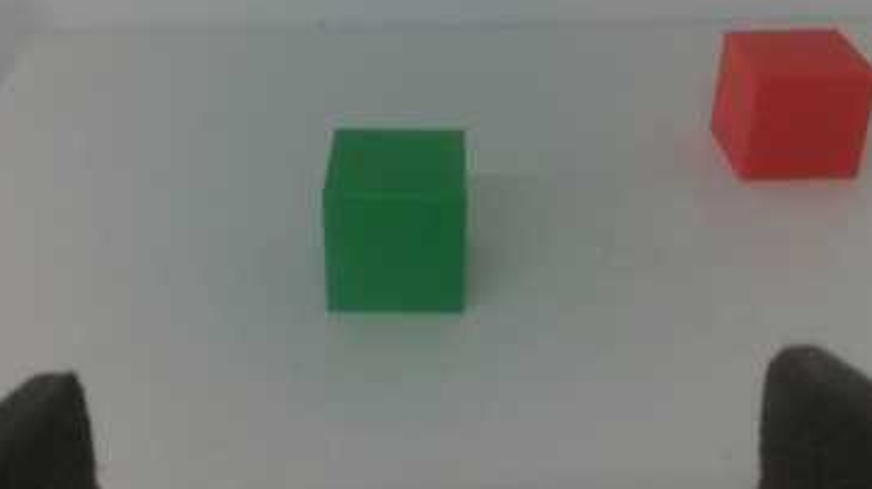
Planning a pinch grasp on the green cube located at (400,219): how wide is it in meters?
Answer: Approximately 0.051 meters.
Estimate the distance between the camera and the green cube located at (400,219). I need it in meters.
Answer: 0.386 meters from the camera.
